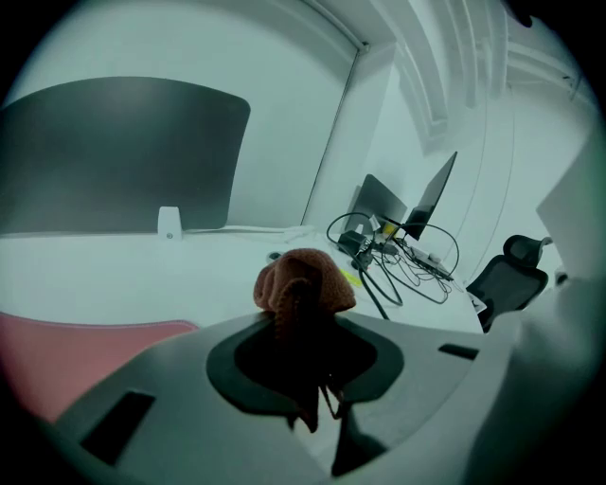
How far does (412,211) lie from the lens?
0.654 m

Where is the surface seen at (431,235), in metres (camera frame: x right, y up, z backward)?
(1.183, 0.054, -1.052)

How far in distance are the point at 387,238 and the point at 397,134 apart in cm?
57.0

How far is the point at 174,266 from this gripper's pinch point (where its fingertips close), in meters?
0.191

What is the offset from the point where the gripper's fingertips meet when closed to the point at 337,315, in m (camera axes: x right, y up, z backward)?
(0.014, 0.006, 0.028)

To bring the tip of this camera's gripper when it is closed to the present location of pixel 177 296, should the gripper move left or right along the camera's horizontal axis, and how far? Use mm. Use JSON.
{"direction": "left", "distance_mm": 149}

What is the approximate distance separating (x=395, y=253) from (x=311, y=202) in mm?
453

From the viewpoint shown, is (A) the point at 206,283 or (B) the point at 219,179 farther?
(B) the point at 219,179

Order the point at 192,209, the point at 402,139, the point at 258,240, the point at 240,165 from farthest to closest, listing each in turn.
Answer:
the point at 402,139 → the point at 240,165 → the point at 258,240 → the point at 192,209

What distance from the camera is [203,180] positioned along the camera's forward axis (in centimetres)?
19.6

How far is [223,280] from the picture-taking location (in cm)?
17.4

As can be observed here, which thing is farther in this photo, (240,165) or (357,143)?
(357,143)

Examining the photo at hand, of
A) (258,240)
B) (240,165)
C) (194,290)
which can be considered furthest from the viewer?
(240,165)

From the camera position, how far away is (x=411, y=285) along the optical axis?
335 millimetres

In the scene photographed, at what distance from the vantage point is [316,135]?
54.5cm

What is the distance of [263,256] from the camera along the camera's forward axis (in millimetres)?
257

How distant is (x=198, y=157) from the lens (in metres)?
0.174

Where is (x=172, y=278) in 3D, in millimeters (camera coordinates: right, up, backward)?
(-164, -47, -141)

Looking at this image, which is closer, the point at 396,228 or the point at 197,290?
the point at 197,290

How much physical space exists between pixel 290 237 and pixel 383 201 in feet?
1.825

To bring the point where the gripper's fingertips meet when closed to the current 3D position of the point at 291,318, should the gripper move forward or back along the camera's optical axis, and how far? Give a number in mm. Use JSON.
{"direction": "back", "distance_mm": 29}

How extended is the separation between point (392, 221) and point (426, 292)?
54.5cm

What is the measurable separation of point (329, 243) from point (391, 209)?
2.167ft

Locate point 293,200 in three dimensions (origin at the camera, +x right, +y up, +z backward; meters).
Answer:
(-0.044, 0.190, -0.644)

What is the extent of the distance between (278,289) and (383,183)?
80.6 cm

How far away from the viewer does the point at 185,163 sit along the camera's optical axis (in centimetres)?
16.6

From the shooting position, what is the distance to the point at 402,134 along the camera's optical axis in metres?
0.608
